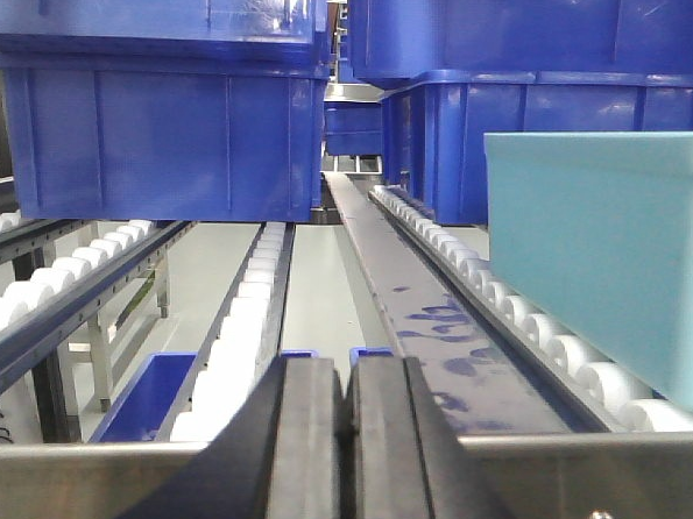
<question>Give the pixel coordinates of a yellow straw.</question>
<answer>This photo doesn't show any yellow straw.</answer>
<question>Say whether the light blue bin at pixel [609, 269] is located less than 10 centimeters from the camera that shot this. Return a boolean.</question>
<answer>false</answer>
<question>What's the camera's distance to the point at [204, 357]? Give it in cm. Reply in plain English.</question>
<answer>Depth: 29.1 centimeters.</answer>
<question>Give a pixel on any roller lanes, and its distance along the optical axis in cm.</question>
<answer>[255, 314], 33.2 centimeters</answer>
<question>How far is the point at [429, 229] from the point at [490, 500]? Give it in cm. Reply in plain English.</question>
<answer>~49.4 centimeters</answer>
